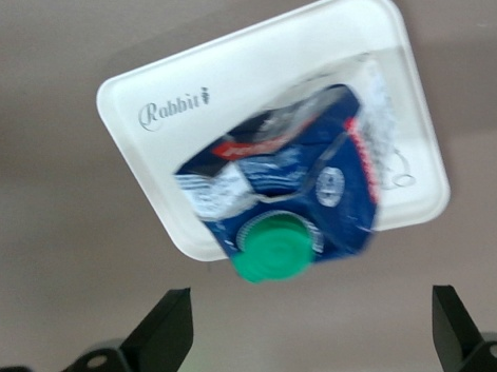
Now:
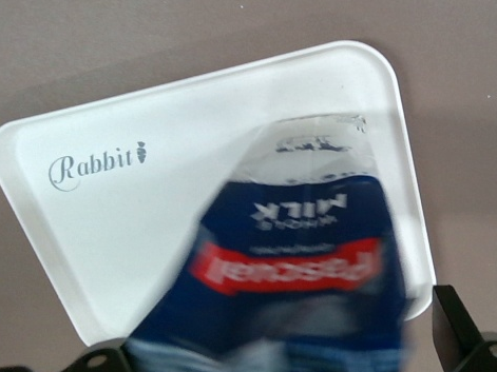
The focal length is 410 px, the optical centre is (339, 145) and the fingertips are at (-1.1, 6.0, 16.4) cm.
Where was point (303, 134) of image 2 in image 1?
[328, 73]
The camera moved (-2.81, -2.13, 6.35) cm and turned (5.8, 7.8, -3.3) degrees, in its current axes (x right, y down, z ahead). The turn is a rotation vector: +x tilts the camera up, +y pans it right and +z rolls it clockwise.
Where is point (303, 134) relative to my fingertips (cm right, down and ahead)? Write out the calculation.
In image 1: (328, 73)
Lens distortion: small
Without the rotation = (328, 73) rotated by (-5.8, -7.8, 3.3) degrees = (275, 112)
Shift in x = 275 − 303 = -28 px
Pixels from centre = 275 − 339 = -64 px
Depth = (focal length × move right − pixels from centre × move ahead) / shift = (410 × (-2.81) − (-64) × 6.35) / (-28) = (-1152.1 − (-406.4)) / (-28) = -745.7 / (-28) = 26.6 cm
Right of the camera = (x − centre x) × depth / focal length = (303 − 339) × 26.6 / 410 = -2.3 cm
Down from the camera = (y − centre y) × depth / focal length = (134 − 145) × 26.6 / 410 = -0.7 cm
From the fingertips = (right, down, depth) − fingertips = (-2.3, -0.7, 26.6) − (-1.1, 6.0, 16.4) = (-1.2, -6.7, 10.2) cm
Would closing now pinch that exact spot? no
